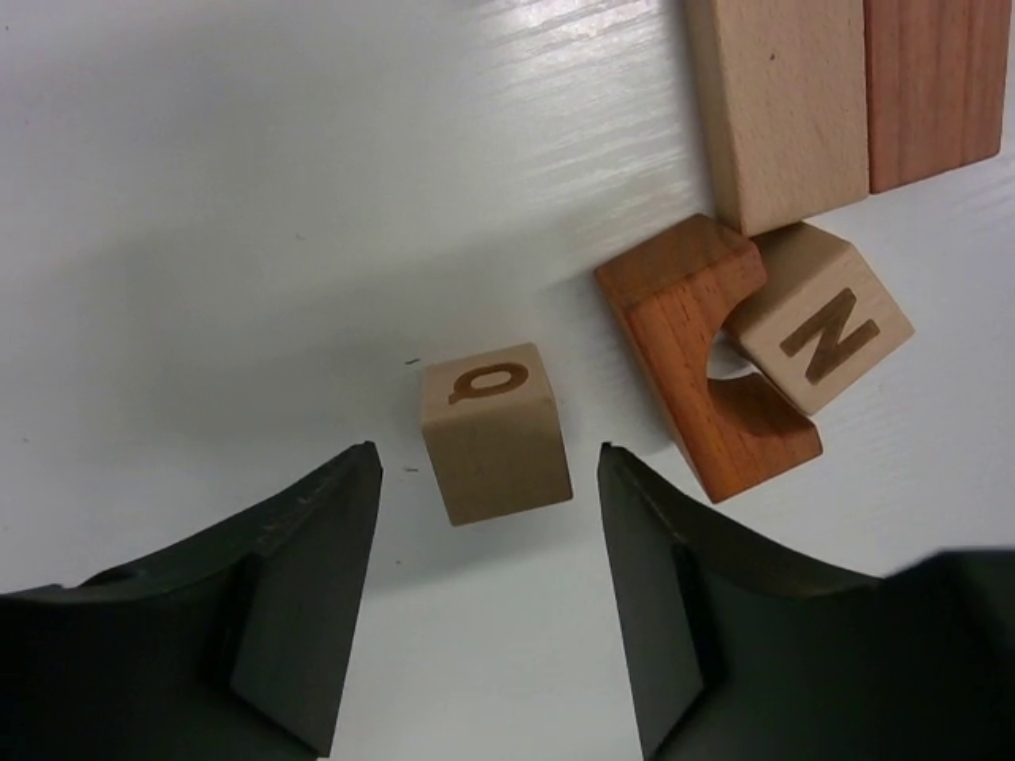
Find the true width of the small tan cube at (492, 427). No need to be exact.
Roughly 3 cm

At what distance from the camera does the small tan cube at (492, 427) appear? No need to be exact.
Roughly 14 cm

